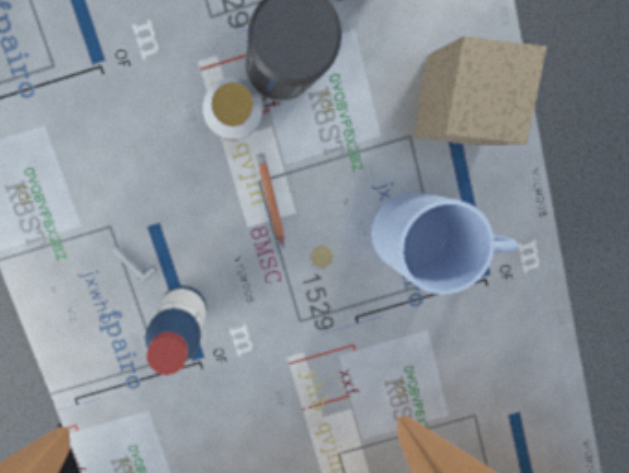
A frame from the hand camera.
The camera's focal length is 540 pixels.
I need to move sideways to line up with the can, and the move is 3.0 cm right.
I need to move sideways to line up with the hex key, and the move is 11.1 cm left.
I need to move sideways to line up with the bottle at [175, 330], and the move is 5.8 cm left.
